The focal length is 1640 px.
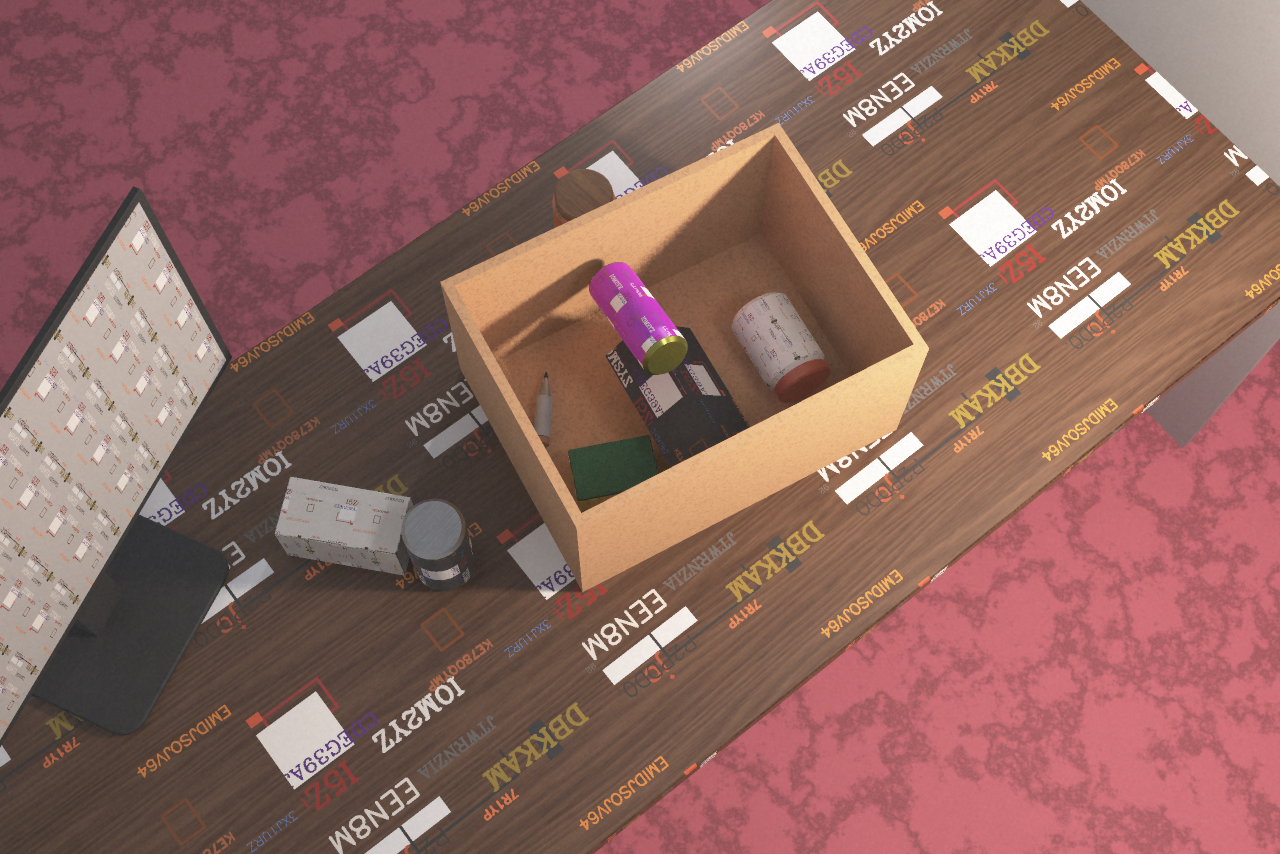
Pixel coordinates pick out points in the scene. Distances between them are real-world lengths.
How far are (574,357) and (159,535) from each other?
1.638 feet

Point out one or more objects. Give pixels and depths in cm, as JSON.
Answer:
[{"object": "marker", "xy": [543, 412], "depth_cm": 183.6}, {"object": "can", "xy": [438, 544], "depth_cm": 167.2}]

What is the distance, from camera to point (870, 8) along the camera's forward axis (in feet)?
6.79

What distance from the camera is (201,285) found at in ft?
8.62

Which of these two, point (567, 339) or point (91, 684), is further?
point (567, 339)

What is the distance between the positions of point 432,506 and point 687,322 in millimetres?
397

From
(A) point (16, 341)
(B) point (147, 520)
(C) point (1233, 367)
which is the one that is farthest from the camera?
(A) point (16, 341)

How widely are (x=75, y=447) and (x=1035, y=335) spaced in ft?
3.47

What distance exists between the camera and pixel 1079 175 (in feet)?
6.49

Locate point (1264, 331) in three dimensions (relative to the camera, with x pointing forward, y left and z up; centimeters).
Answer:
(217.6, -82.8, 12.7)

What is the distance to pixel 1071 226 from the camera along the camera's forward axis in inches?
76.88

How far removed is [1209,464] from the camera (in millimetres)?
2523

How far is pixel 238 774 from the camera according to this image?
5.594 feet

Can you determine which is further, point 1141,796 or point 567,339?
point 1141,796

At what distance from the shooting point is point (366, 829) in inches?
66.34

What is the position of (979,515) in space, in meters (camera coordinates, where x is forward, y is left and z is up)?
(1.816, -0.376, -0.098)

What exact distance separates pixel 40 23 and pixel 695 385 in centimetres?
163.9

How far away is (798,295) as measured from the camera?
1.91 m
